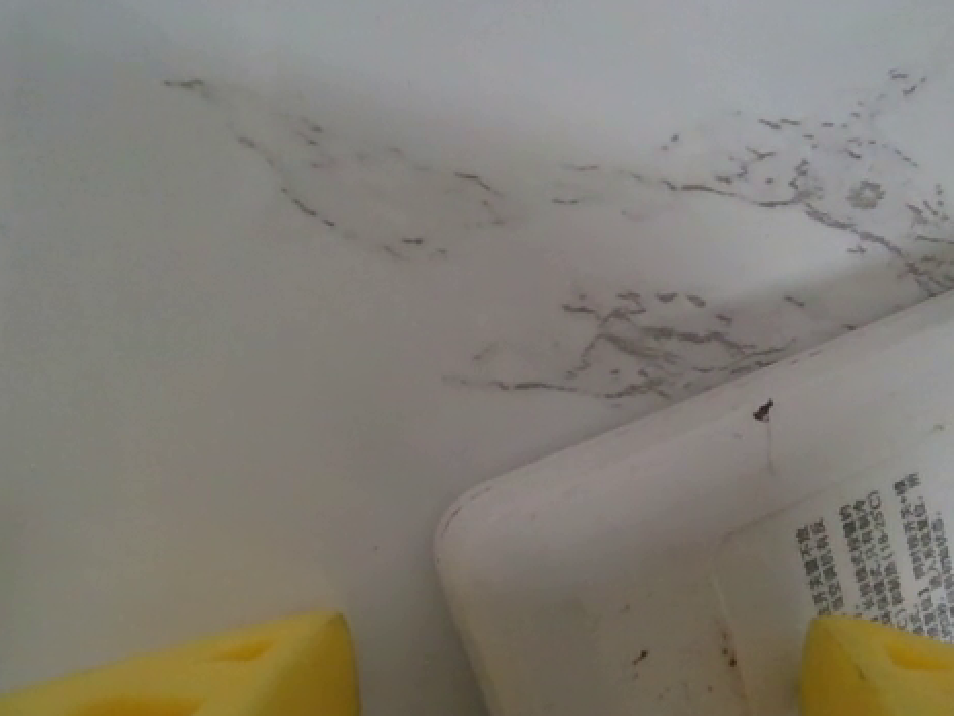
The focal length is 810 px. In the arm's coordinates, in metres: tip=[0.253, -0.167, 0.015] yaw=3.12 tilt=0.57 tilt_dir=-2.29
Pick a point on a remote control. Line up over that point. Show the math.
Remote control: pixel (797, 571)
Going straight down, the gripper lands at: (577, 653)
Gap right in the image ≈ 0.022 m
Gap up in the image ≈ 0.010 m
Image right, in the arm's axes = (cos(yaw), sin(yaw)) = (cos(3.12), sin(3.12)) = (-1.000, 0.022)
Image up, in the arm's axes = (-sin(yaw), cos(yaw)) = (-0.022, -1.000)
Move = gap right * image right + gap up * image up = 0.022 * (-1.000, 0.022) + 0.010 * (-0.022, -1.000) = (-0.022, -0.010) m
Target = tip + move = (0.253, -0.167) + (-0.022, -0.010) = (0.231, -0.177) m
Distance to move = sqrt((-0.022)^2 + (-0.010)^2) = 0.024 m
Lined up already (within 0.02 m)? 0.024 >= 0.02, so no
